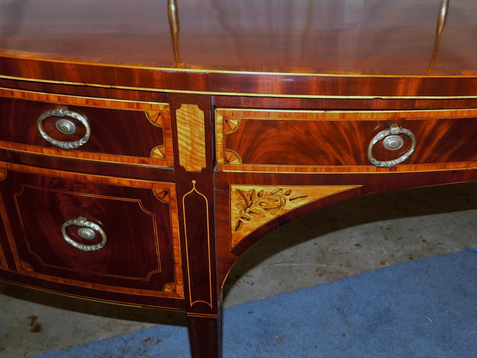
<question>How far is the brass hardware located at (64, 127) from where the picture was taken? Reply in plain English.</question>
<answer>The brass hardware located at (64, 127) sits 108.8 centimetres from the camera.</answer>
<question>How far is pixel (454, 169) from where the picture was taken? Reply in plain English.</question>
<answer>Pixel (454, 169) sits 117.2 centimetres from the camera.</answer>
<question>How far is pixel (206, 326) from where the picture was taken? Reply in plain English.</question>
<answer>Pixel (206, 326) sits 127.5 centimetres from the camera.</answer>
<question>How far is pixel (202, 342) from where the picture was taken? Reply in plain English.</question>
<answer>Pixel (202, 342) sits 129.2 centimetres from the camera.</answer>
